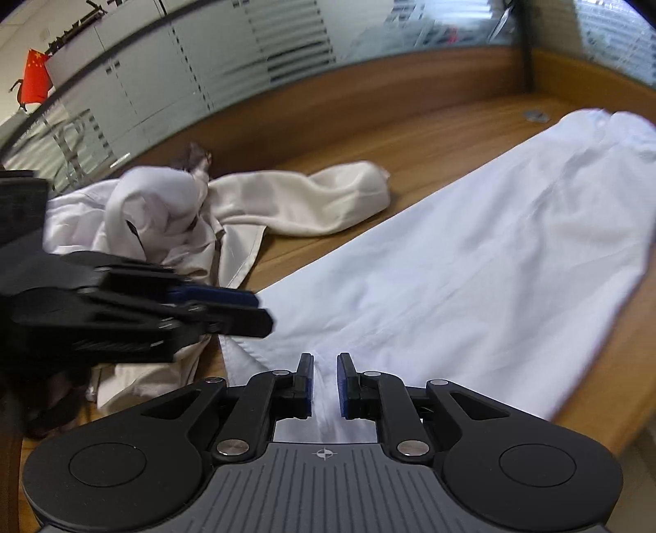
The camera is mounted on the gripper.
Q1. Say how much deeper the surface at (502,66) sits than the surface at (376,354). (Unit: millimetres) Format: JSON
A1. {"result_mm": 283}

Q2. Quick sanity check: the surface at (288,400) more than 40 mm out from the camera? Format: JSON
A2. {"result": true}

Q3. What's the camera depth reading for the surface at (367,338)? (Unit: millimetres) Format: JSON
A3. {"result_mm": 222}

